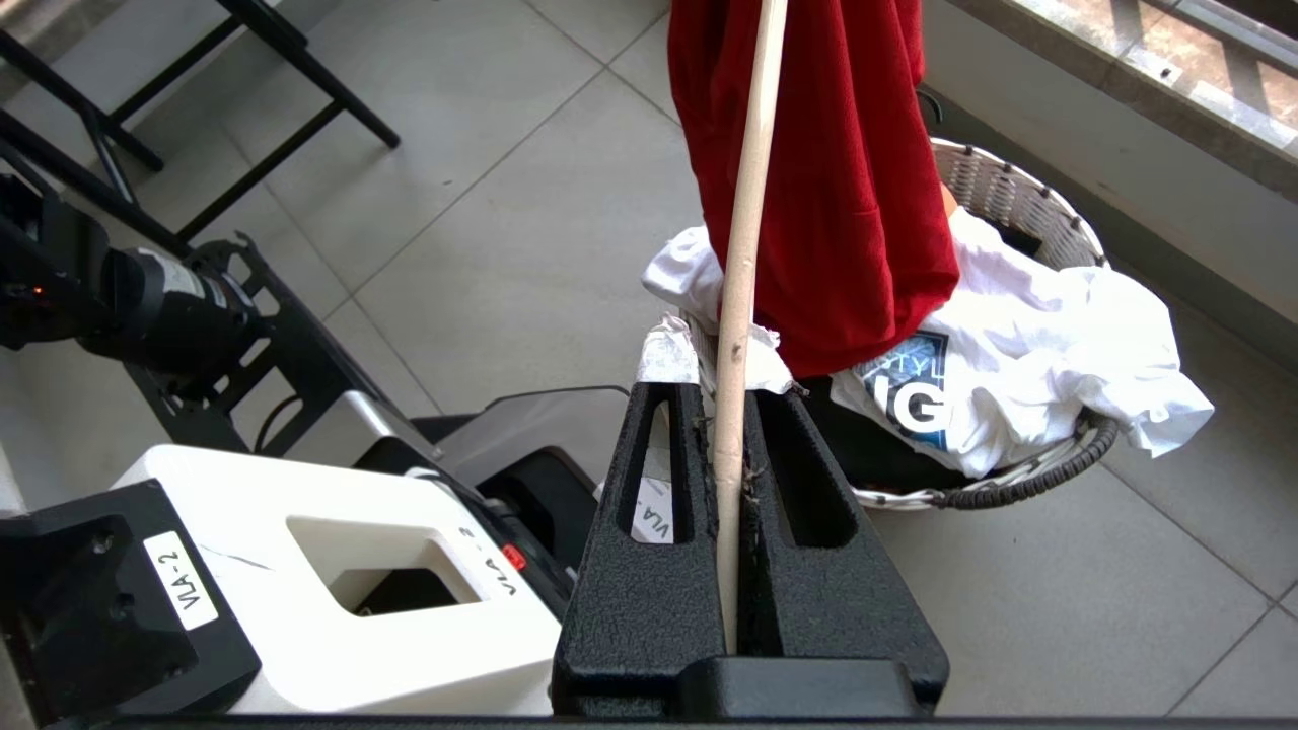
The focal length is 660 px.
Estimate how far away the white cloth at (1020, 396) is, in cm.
52.7
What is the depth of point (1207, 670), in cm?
68.3
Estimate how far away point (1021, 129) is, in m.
0.817
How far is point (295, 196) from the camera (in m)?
1.229
